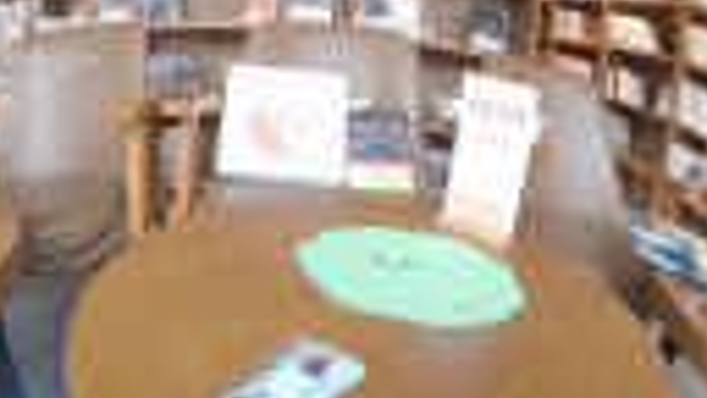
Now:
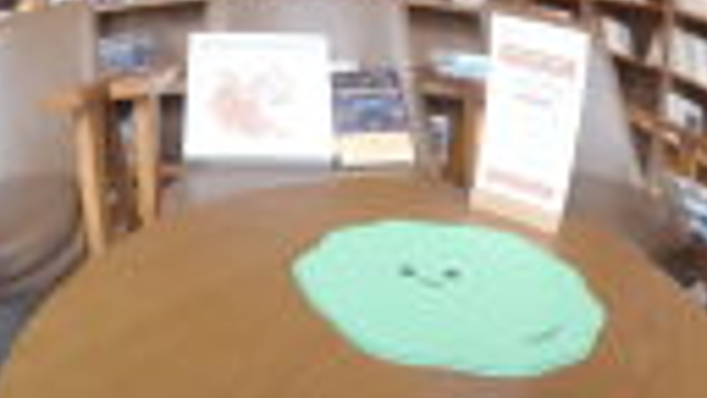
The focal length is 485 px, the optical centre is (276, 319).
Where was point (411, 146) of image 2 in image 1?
[411, 178]
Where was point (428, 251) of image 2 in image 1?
[395, 246]
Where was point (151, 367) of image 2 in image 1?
[193, 297]
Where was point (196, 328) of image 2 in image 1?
[224, 279]
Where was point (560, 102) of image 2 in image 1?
[513, 143]
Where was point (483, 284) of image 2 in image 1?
[432, 270]
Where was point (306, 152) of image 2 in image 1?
[320, 175]
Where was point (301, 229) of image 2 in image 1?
[304, 227]
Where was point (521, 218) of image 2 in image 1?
[479, 233]
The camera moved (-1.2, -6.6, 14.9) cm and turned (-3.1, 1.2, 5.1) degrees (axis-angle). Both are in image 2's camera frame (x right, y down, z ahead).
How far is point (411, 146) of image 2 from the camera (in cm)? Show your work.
Same point in image 1: (411, 178)
Lens distortion: too large to triangulate
Depth by eye ≈ 91.4 cm
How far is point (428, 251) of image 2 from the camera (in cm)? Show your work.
Same point in image 1: (395, 246)
Lens distortion: small
Without the rotation = (395, 246) rotated by (3.1, -1.2, -5.1) degrees = (377, 209)
Parallax in x = 377 − 428 = -51 px
Pixels from centre = 377 − 276 = 101 px
Depth = (focal length × move right − pixels from centre × move ahead) / parallax = (485 × (-1.2) − 101 × 14.9) / (-51) = (-582 − 1504.9) / (-51) = -2086.9 / (-51) = 40.9 cm
